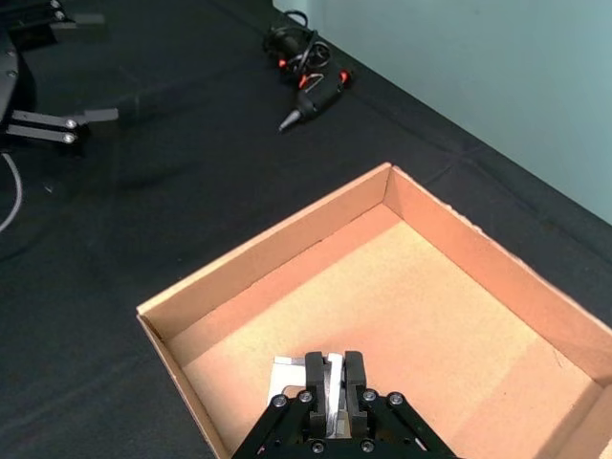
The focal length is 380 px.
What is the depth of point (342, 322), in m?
0.248
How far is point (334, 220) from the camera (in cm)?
28.1
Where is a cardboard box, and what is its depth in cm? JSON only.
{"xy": [377, 272], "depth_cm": 27.2}
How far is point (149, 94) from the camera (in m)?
0.400
